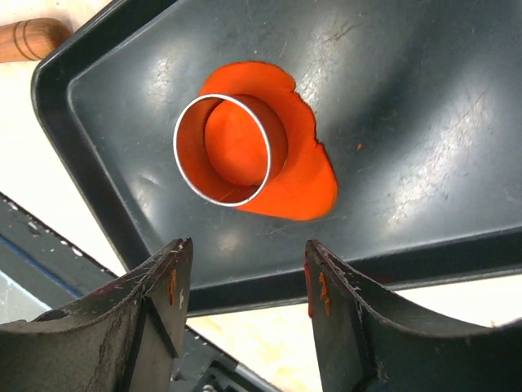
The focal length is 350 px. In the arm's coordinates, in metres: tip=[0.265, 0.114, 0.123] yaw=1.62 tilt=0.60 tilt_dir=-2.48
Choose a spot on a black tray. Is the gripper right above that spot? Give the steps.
Black tray: at (450, 83)
Going straight down, the gripper lands at: (306, 173)
Error right in the image ≈ 0.077 m
Error up in the image ≈ 0.062 m
Image right, in the arm's axes = (cos(yaw), sin(yaw)) = (cos(1.62), sin(1.62)) = (-0.049, 0.999)
Image up, in the arm's axes = (-sin(yaw), cos(yaw)) = (-0.999, -0.049)
Move = error right · image right + error up · image up = 0.077 · (-0.049, 0.999) + 0.062 · (-0.999, -0.049) = (-0.066, 0.074) m
Goal = tip + move = (0.265, 0.114) + (-0.066, 0.074) = (0.199, 0.188) m
Distance to move = √((-0.066)² + 0.074²) = 0.099 m
Lined up (within 0.02 m)? 0.099 ≥ 0.02, so no
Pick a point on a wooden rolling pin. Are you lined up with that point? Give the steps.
Wooden rolling pin: at (23, 41)
Going straight down, the gripper lands at: (306, 173)
Error right in the image ≈ -0.215 m
Error up in the image ≈ 0.084 m
Image right, in the arm's axes = (cos(yaw), sin(yaw)) = (cos(1.62), sin(1.62)) = (-0.049, 0.999)
Image up, in the arm's axes = (-sin(yaw), cos(yaw)) = (-0.999, -0.049)
Move = error right · image right + error up · image up = -0.215 · (-0.049, 0.999) + 0.084 · (-0.999, -0.049) = (-0.073, -0.219) m
Goal = tip + move = (0.265, 0.114) + (-0.073, -0.219) = (0.192, -0.105) m
Distance to move = √((-0.073)² + (-0.219)²) = 0.231 m
Lined up (within 0.02 m)? 0.231 ≥ 0.02, so no
